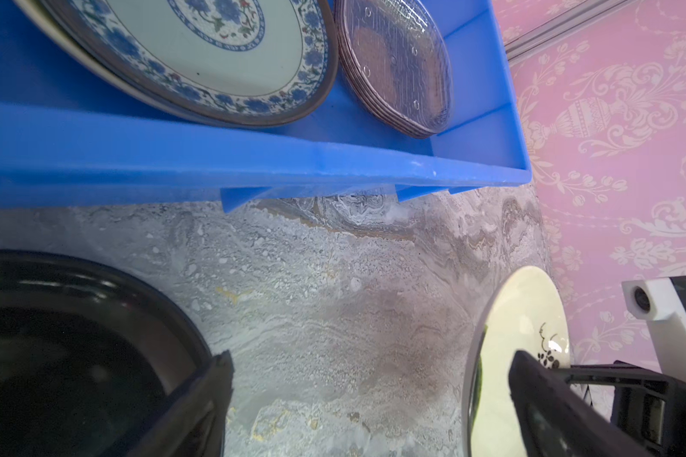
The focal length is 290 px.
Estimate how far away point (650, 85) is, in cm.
56.6
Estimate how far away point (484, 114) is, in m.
0.298
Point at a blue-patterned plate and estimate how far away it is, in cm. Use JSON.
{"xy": [209, 26], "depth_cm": 16.0}
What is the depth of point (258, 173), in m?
0.079
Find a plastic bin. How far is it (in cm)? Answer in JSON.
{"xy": [63, 143], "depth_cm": 5.3}
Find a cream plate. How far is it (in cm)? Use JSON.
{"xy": [521, 322], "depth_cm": 23.2}
